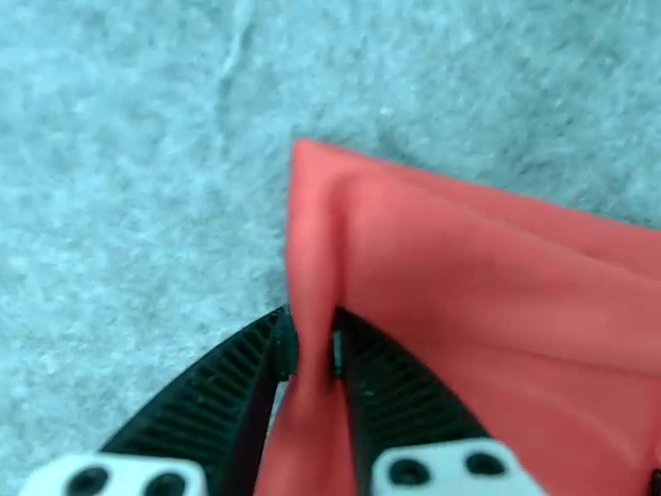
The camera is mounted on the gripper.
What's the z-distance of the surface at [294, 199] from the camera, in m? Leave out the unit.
0.115
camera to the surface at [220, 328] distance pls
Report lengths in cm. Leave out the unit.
12.5
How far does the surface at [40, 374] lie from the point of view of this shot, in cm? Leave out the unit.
12.4
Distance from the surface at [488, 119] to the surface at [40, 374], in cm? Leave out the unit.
13.2
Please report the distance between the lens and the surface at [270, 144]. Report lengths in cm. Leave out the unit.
11.2
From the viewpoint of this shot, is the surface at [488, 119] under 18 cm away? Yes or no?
Yes
